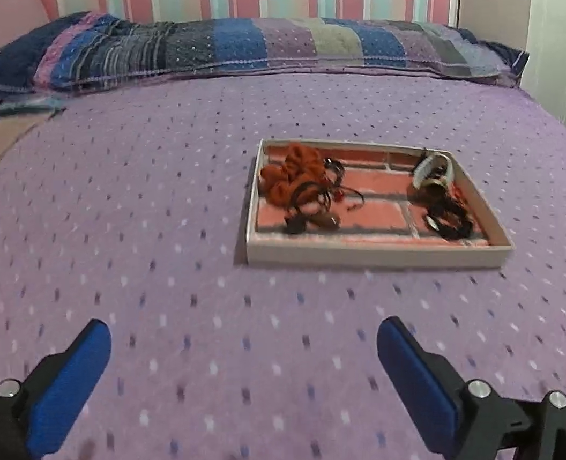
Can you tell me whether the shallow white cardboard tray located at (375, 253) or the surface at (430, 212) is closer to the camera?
The shallow white cardboard tray located at (375, 253).
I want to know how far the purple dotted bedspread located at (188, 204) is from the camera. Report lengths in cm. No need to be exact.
It's roughly 44 centimeters from the lens.
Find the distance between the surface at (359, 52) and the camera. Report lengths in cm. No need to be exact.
About 97 centimeters from the camera.
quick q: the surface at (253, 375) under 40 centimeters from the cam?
yes
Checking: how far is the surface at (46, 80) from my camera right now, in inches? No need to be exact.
About 34 inches from the camera.
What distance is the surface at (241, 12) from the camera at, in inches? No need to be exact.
About 53 inches from the camera.
